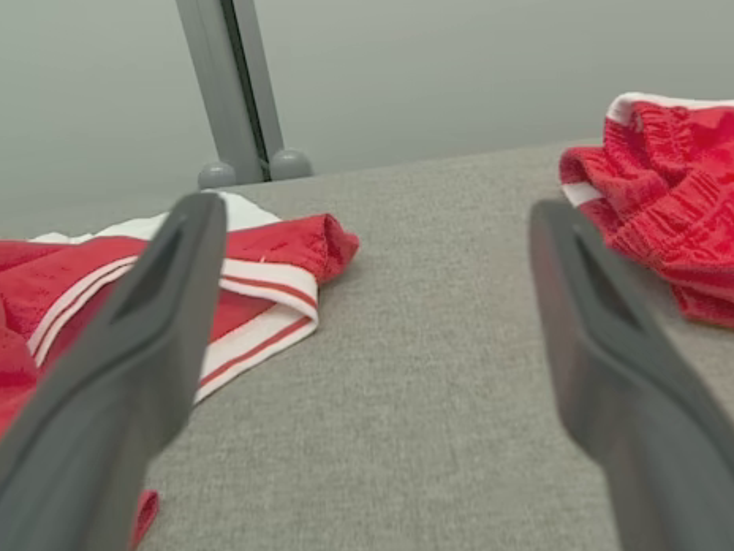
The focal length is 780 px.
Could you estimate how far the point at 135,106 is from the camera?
0.695 meters

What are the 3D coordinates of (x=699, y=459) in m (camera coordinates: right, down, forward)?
(0.030, 0.016, 0.071)

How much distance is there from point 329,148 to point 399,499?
0.523 m

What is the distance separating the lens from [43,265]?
298 mm

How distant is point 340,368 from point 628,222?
4.53 inches

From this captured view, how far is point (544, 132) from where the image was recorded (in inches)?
27.88

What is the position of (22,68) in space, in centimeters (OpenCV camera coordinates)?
(-30.6, -18.3, 67.4)

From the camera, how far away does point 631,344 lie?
0.082 m

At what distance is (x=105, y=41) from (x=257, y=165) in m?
0.174

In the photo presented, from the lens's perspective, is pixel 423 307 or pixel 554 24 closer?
pixel 423 307

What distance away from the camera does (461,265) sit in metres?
0.327

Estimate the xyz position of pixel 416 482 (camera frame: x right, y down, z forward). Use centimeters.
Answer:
(1.5, 6.1, 24.0)

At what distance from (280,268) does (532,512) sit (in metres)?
0.132

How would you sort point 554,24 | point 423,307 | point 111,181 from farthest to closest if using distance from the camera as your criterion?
point 111,181 → point 554,24 → point 423,307

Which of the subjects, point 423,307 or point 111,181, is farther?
point 111,181

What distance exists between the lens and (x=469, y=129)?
0.708m

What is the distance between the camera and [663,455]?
0.237 ft

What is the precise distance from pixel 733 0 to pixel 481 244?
1.475 ft

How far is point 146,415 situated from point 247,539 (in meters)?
0.164

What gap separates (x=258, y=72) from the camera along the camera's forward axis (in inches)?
26.66

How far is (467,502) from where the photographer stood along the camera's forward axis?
0.232 metres

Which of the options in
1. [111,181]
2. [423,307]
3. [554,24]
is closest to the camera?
[423,307]
